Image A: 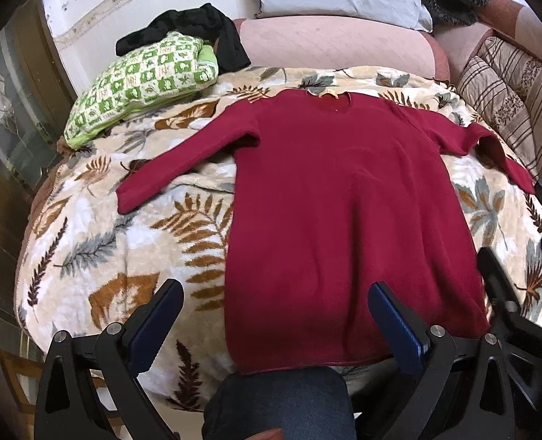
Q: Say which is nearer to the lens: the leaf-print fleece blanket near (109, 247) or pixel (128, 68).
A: the leaf-print fleece blanket near (109, 247)
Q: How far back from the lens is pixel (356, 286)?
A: roughly 19.9 cm
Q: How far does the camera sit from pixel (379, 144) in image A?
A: roughly 31.2 cm
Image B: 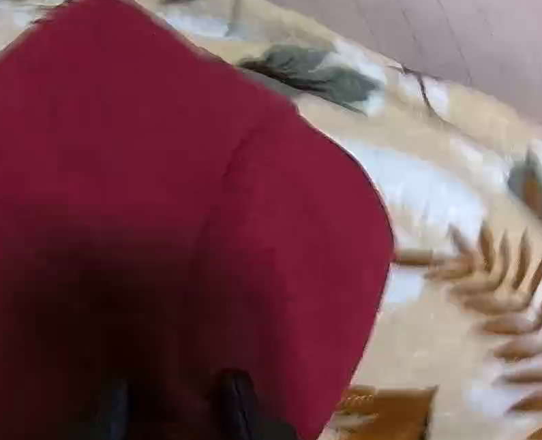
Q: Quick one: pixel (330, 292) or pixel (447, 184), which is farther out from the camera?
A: pixel (447, 184)
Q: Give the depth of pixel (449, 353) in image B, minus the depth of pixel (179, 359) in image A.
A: -3.2 cm
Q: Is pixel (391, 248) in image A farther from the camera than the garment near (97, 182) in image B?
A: yes
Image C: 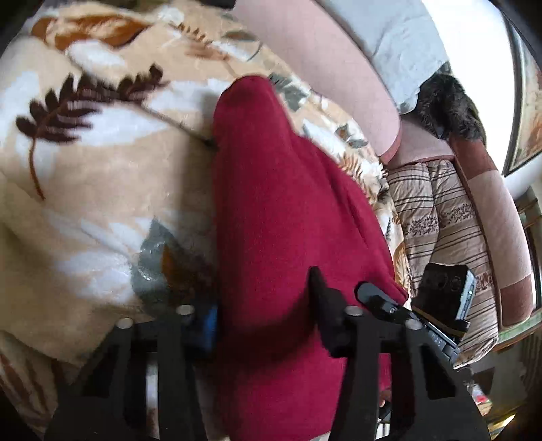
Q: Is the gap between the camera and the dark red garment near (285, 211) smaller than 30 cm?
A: yes
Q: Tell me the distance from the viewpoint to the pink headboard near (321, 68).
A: roughly 34.2 cm
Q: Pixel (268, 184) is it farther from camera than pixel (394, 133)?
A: no
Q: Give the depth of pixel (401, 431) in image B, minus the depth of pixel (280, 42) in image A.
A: -34.1 cm
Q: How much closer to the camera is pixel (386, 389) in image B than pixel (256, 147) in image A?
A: 18.3 cm
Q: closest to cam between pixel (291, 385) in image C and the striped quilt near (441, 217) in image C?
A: pixel (291, 385) in image C
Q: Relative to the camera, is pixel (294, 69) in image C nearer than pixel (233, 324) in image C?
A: no
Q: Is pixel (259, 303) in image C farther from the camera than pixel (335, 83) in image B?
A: no
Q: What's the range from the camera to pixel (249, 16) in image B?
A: roughly 32.5 cm
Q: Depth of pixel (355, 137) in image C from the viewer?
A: roughly 47.6 cm
